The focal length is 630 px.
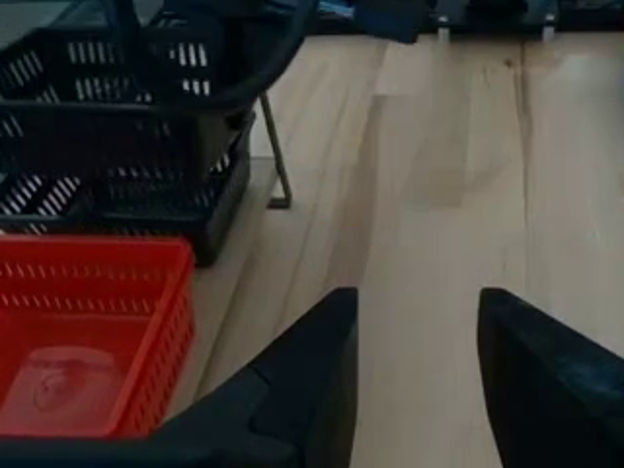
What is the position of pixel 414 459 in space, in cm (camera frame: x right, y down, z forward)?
(5.7, 12.5, 34.9)

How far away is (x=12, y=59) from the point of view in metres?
0.43

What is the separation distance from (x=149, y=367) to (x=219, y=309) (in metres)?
0.11

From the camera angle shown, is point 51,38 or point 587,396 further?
point 51,38

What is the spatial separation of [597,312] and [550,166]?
0.490 ft

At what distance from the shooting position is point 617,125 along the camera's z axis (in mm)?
519

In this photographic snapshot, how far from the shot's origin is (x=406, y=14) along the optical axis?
0.29 m

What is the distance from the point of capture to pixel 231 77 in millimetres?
344

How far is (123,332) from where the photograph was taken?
39.1 cm

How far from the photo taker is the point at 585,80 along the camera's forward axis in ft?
1.88

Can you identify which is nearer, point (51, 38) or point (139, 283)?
point (139, 283)

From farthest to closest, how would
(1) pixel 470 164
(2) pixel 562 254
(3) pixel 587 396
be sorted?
(1) pixel 470 164, (2) pixel 562 254, (3) pixel 587 396

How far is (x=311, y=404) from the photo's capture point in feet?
0.22

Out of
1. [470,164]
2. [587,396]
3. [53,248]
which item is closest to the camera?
[587,396]

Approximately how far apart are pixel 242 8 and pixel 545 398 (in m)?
0.25

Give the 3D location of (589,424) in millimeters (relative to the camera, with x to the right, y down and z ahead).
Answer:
(30, 20, 65)

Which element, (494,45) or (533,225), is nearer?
(533,225)

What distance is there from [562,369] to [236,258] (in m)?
0.37

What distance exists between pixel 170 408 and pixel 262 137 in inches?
12.00

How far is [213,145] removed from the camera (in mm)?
377

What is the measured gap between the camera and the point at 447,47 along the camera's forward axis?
0.65 meters

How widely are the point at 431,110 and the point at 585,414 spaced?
0.54m

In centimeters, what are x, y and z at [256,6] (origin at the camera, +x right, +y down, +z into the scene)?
(-2.4, -10.2, 28.2)
